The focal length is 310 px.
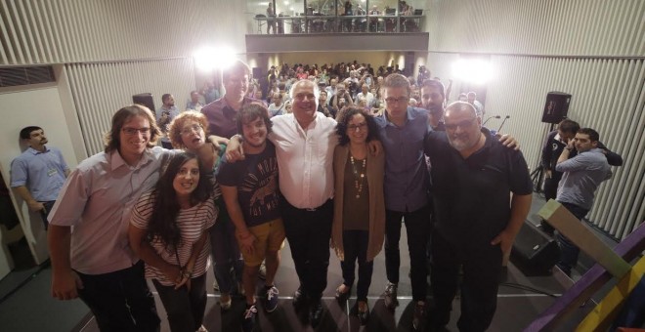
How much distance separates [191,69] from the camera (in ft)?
27.5

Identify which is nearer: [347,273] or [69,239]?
[69,239]

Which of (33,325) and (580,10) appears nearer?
(33,325)

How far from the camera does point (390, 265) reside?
2.67 m

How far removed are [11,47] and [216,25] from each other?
23.7 feet

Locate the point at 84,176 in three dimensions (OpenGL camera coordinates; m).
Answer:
(-1.30, -0.06, -1.69)

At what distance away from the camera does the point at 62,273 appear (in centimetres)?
175

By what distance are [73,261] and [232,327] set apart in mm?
1292

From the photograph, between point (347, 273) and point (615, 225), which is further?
point (615, 225)

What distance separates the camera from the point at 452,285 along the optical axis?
2.30 meters

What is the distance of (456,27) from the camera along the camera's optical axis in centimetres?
998

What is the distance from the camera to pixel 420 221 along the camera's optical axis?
2.38 m

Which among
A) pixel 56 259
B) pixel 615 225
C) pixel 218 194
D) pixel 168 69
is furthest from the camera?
pixel 168 69

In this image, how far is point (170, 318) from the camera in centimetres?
203

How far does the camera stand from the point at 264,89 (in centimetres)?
1320

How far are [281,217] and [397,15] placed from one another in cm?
1348

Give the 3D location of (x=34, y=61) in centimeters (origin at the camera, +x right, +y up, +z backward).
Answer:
(-370, 135, -398)

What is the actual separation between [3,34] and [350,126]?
426 cm

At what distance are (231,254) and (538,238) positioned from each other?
3153mm

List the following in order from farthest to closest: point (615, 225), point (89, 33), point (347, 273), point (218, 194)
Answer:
point (89, 33)
point (615, 225)
point (347, 273)
point (218, 194)

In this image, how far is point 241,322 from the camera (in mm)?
2570

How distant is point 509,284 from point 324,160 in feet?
7.73

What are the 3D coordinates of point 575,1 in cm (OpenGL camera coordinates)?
(399, 260, -488)
